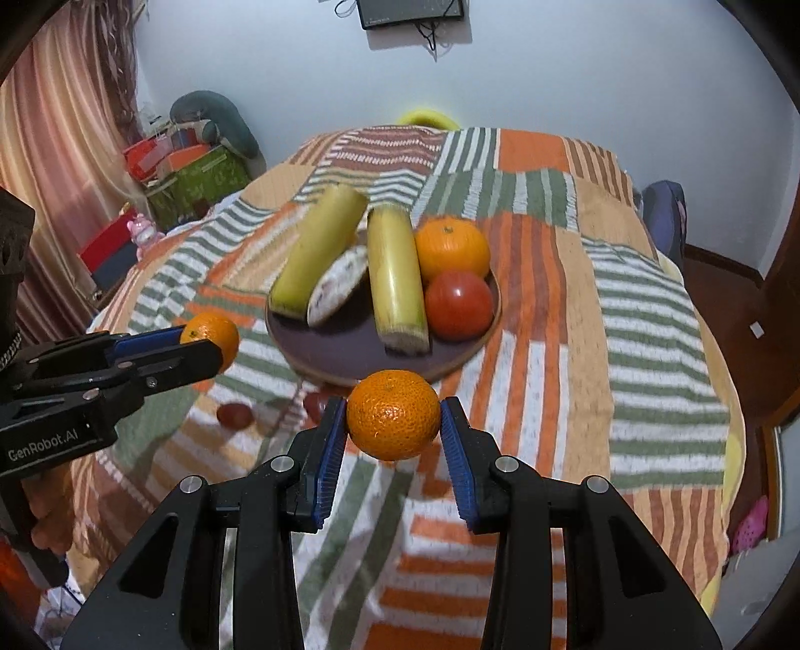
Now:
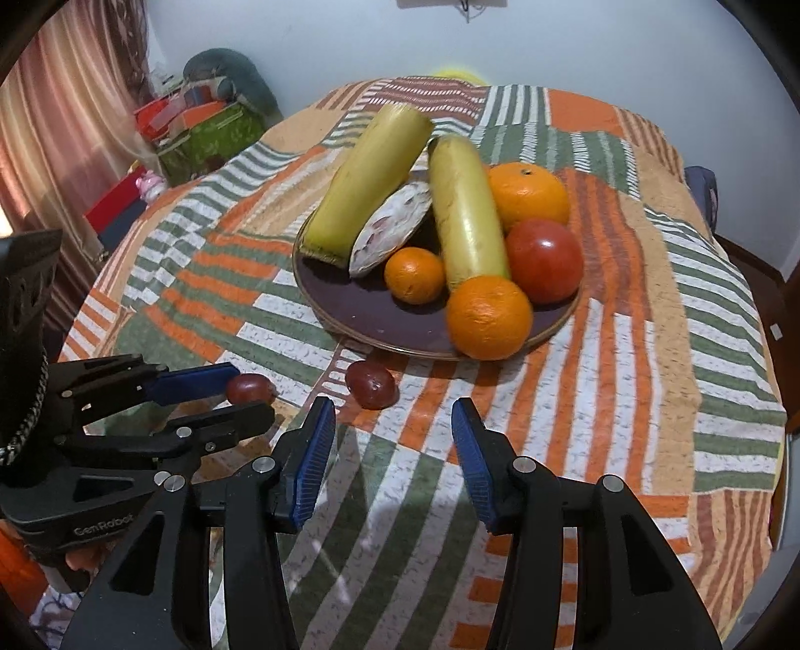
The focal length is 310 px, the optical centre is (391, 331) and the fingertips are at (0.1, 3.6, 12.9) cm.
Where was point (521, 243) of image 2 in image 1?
[436, 294]
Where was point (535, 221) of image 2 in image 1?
[452, 273]
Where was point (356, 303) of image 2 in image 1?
[313, 346]
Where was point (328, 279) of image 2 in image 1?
[292, 328]
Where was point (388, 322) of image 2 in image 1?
[337, 359]
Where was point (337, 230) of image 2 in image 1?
[295, 291]
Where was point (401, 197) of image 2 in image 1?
[343, 262]
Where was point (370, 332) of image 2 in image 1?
[324, 368]
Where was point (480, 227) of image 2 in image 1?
[402, 284]
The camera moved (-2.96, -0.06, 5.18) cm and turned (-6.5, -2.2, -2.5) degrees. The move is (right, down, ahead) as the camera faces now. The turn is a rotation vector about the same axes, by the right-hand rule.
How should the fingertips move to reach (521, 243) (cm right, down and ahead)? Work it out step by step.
In image 1: (436, 294)
Lens distortion: too large to triangulate
Depth ≈ 15.0 cm
Right of the camera ≈ 6.9 cm
Down from the camera ≈ -4.7 cm
Offset = (right, down, depth) - fingertips = (6.9, -4.7, 15.0) - (0.1, 3.6, 12.9) = (6.8, -8.3, 2.1) cm
Would the fingertips close on that exact spot? no
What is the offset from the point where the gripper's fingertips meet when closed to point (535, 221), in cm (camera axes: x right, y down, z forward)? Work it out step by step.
In image 1: (452, 273)
Lens distortion: too large to triangulate
Depth ≈ 15.2 cm
Right of the camera ≈ 8.1 cm
Down from the camera ≈ -6.2 cm
Offset = (right, down, depth) - fingertips = (8.1, -6.2, 15.2) - (0.1, 3.6, 12.9) = (8.0, -9.8, 2.3) cm
Would the fingertips close on that exact spot? no
